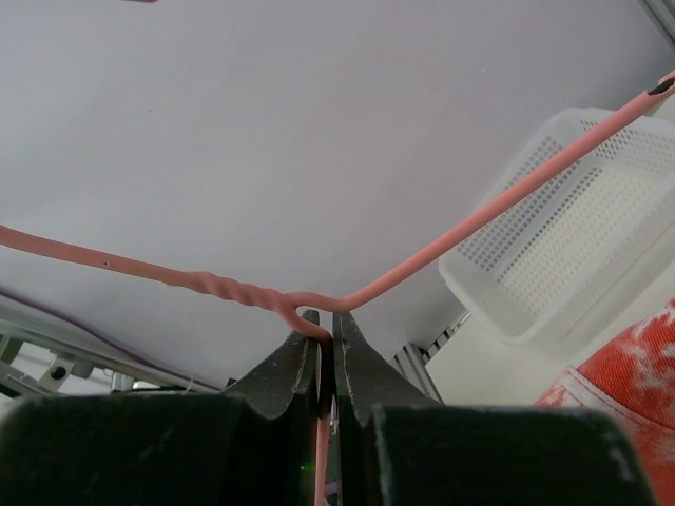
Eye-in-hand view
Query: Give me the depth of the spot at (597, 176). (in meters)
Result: 0.692 m, roughly.
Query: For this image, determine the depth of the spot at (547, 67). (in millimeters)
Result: Somewhere near 671 mm.
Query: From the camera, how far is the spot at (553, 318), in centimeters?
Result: About 54.3 cm.
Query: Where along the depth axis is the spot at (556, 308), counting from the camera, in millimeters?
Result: Its depth is about 536 mm.
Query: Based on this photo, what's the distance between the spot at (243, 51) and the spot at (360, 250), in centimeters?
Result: Around 37.9 cm.
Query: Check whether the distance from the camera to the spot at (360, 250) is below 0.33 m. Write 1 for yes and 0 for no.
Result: 0
